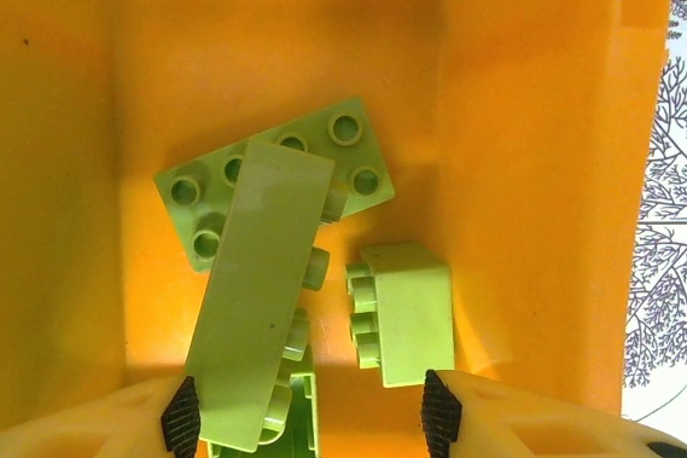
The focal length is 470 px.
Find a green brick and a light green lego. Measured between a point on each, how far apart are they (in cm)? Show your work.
Green brick: pixel (251, 330), depth: about 10.1 cm
Light green lego: pixel (400, 290), depth: about 11.8 cm
Gap in the image plane: about 3.6 cm
Depth gap = 11.8 - 10.1 = 1.7 cm
Straight-line distance = sqrt(gap in the image plane^2 + depth gap^2) = sqrt(3.6^2 + 1.7^2) = 4.0 cm
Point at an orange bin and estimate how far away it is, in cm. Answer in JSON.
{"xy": [91, 57], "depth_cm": 12.3}
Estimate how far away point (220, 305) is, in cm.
10.2
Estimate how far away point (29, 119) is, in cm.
9.7
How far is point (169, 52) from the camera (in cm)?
13.8
